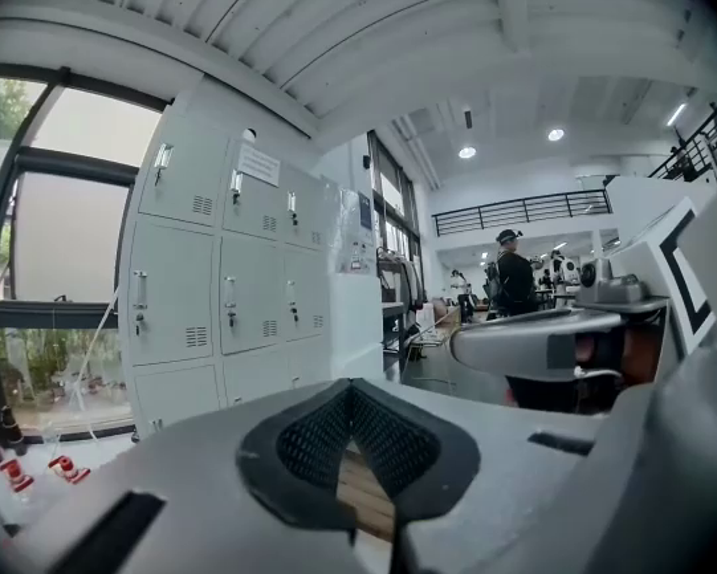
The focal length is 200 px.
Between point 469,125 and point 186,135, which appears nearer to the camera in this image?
point 186,135

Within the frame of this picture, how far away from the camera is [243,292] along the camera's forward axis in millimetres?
682

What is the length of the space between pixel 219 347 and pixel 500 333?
762 mm

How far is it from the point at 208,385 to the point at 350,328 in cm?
78.4

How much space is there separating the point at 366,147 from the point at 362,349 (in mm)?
2924

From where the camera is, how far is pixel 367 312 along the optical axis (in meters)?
1.343

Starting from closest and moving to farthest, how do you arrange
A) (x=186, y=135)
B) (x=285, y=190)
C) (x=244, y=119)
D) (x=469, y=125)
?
(x=186, y=135), (x=285, y=190), (x=244, y=119), (x=469, y=125)

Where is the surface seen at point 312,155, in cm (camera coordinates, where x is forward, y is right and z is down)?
(170.4, -43.9, -128.1)

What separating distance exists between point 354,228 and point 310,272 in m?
0.595

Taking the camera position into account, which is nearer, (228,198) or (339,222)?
(228,198)

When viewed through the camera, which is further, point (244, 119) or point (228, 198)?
point (244, 119)

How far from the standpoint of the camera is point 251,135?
0.722m

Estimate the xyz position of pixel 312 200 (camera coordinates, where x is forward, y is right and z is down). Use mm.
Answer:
(1040, -255, -480)

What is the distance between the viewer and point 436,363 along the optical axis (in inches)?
92.94

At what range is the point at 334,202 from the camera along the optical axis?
1.255 metres

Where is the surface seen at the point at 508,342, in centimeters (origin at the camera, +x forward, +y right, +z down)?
(9.3, 8.1, 3.0)

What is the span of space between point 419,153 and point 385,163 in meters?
1.441

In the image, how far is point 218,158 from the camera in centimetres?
58.6

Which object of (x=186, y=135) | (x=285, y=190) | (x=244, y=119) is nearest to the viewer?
(x=186, y=135)

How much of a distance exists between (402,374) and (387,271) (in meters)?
1.360

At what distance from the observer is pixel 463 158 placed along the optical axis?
5270 millimetres

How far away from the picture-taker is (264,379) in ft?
2.369

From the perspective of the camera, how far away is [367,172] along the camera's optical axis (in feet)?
8.730
